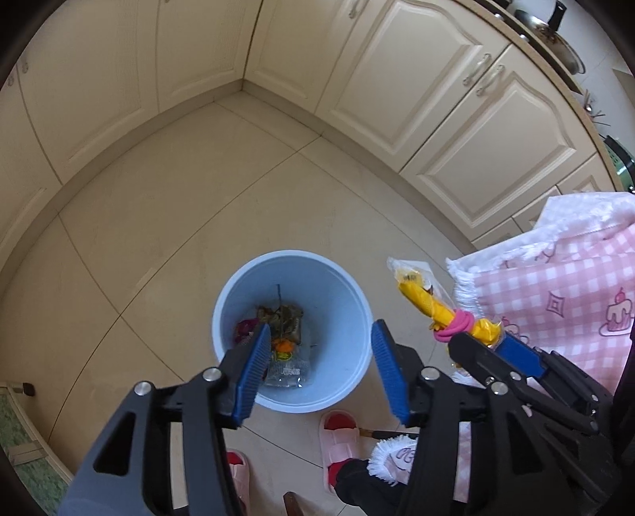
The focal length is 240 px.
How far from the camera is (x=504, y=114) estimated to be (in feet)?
1.500

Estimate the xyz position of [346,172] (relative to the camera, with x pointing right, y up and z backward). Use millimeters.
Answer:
(103, 356, -885)

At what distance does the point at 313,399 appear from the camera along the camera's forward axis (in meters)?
0.337

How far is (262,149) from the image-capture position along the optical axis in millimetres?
798

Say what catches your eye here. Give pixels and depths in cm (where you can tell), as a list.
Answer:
- light blue trash bin (345, 286): 40.6 cm
- pink checked tablecloth (564, 302)

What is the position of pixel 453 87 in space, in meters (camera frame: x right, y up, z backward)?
(0.396, 0.528, -0.499)

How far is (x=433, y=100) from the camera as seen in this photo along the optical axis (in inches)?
22.44

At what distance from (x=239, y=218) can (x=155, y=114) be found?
0.545m

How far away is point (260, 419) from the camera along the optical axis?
1.594 feet

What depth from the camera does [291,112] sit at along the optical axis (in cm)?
90.4

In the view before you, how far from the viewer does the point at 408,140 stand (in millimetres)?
730

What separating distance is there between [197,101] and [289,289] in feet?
2.902

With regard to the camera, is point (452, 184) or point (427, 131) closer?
point (427, 131)

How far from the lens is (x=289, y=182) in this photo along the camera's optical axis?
777mm

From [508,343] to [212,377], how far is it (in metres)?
0.173

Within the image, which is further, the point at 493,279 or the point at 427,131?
the point at 427,131

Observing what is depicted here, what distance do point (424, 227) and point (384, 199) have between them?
200 millimetres

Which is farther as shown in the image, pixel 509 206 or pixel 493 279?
pixel 509 206
